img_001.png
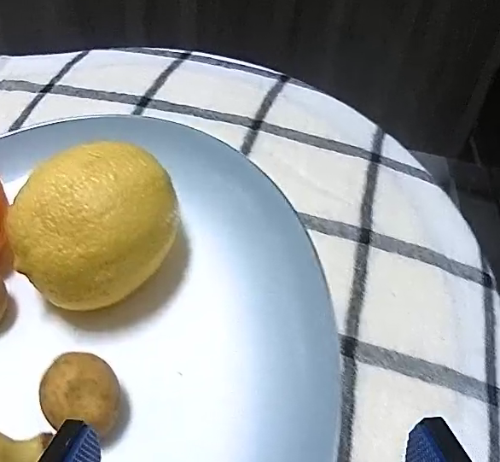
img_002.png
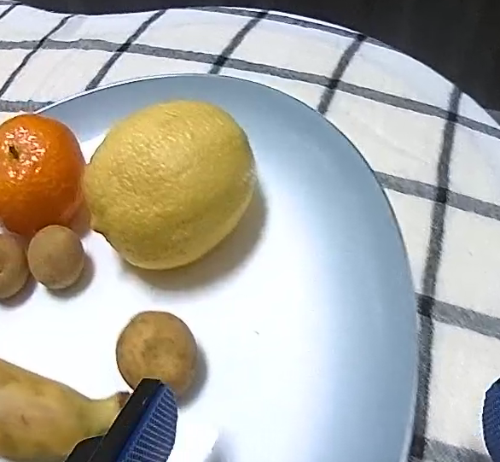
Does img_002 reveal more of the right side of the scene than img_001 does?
No.
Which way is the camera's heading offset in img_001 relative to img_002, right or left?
Right.
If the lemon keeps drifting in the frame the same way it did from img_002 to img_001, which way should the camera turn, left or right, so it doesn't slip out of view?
Left.
